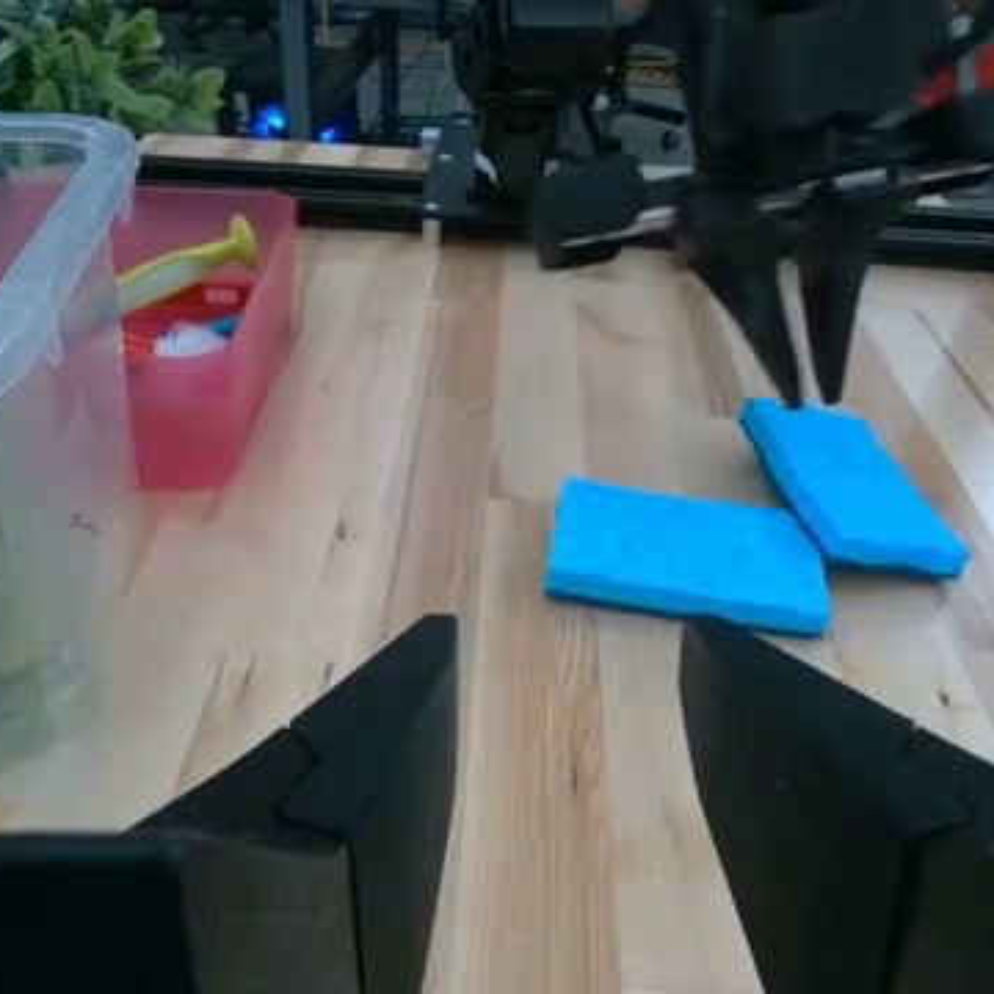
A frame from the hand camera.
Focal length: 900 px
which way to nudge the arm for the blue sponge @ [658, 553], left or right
right
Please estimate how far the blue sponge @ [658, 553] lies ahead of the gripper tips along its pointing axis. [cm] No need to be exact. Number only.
22
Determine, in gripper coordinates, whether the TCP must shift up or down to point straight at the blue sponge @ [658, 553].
down
